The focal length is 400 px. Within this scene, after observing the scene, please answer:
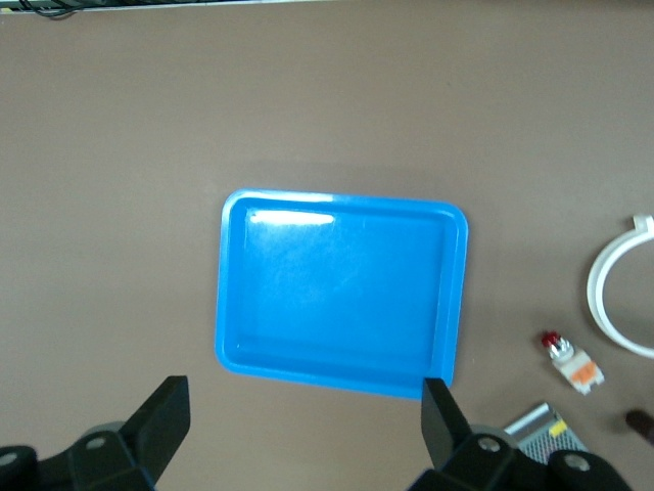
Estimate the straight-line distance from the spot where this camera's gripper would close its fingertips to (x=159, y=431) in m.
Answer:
0.059

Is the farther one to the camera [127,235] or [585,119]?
[127,235]

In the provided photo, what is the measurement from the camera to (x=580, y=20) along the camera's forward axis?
49.7 cm

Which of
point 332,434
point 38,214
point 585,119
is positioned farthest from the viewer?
point 38,214

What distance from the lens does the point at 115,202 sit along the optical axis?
0.605m

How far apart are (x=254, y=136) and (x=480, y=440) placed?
52.8 centimetres

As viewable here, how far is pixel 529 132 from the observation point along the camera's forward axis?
51.4 cm

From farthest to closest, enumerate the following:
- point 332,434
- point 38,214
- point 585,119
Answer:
point 38,214, point 332,434, point 585,119

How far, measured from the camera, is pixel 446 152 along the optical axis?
0.530 meters

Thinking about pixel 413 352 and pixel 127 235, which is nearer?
pixel 413 352

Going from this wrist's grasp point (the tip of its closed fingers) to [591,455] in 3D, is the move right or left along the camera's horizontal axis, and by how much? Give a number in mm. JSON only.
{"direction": "right", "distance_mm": 75}

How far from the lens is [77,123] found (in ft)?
1.988

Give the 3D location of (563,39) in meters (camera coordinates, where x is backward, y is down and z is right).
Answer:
(-0.501, -0.269, 0.298)

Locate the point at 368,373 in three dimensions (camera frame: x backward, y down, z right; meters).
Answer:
(-0.554, 0.173, 0.053)

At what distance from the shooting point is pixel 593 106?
1.644 feet

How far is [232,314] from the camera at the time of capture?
0.576m

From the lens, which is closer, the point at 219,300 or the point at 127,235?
the point at 219,300

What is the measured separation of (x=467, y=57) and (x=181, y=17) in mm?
410

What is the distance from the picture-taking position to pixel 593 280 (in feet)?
1.644

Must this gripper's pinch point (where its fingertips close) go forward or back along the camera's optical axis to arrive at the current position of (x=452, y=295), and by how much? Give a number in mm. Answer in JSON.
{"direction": "forward", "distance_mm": 351}

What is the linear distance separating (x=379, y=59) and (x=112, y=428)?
0.538 m

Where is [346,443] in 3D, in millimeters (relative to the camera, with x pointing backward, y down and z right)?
(-577, 283, 24)

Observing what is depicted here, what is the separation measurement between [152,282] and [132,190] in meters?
0.143

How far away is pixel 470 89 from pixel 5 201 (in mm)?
729

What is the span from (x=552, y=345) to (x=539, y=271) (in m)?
0.096

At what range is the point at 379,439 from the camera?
1.868 ft

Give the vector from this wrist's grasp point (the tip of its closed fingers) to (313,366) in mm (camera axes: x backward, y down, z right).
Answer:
(-400, 104, -14)
